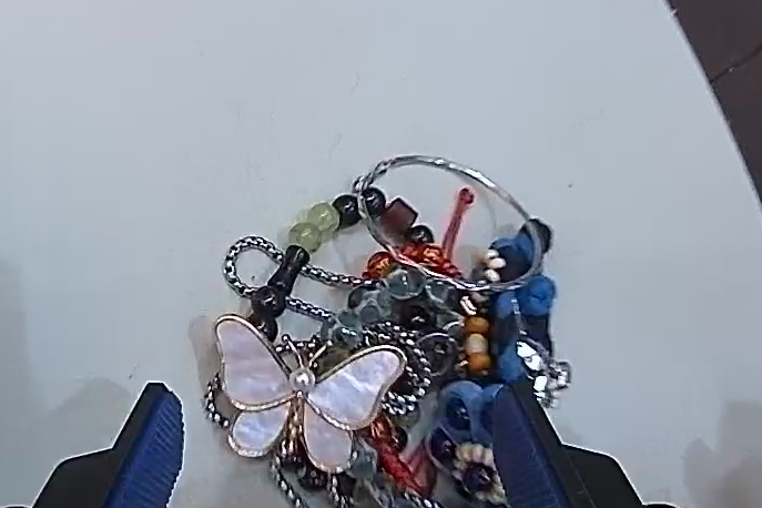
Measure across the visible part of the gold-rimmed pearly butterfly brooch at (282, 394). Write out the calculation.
Real size ~ 3.4 cm
Opposite edges: (222, 382), (377, 414)
Size in pixels = sqrt((377 - 222)**2 + (414 - 382)**2) = 158 px
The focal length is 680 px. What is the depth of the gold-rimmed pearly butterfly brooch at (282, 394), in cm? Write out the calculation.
Depth = focal length * real size / size in pixels = 680 * 3.4 / 158 = 14.6 cm
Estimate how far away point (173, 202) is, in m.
0.16
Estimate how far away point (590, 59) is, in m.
0.24
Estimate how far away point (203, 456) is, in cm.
14.4
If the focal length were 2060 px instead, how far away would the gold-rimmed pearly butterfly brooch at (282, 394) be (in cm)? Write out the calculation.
Depth = focal length * real size / size in pixels = 2060 * 3.4 / 158 = 44.3 cm
